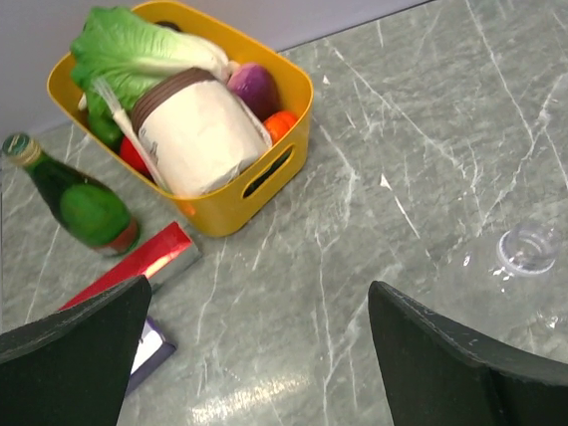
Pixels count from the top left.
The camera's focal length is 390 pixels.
- Tell me if the cap at x=20, y=148 would slide into a 12 mm opening without touching the sides.
- no
- Compare the bottle at x=82, y=204 with the cap at x=20, y=148: which one is closer to the camera? Answer in a sentence.
- For the bottle at x=82, y=204 versus the cap at x=20, y=148, closer to the camera is the cap.
